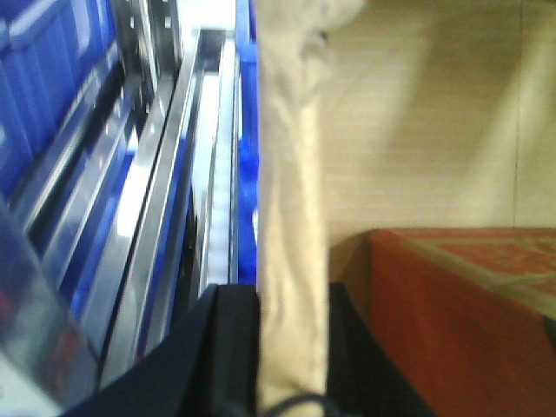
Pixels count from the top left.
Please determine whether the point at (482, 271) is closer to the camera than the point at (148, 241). yep
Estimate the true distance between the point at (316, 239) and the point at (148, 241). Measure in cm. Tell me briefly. Just about 41.3 centimeters.
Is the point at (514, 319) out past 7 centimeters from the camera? yep
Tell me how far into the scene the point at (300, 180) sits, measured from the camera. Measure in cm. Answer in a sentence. Its depth is about 7.7 centimeters.
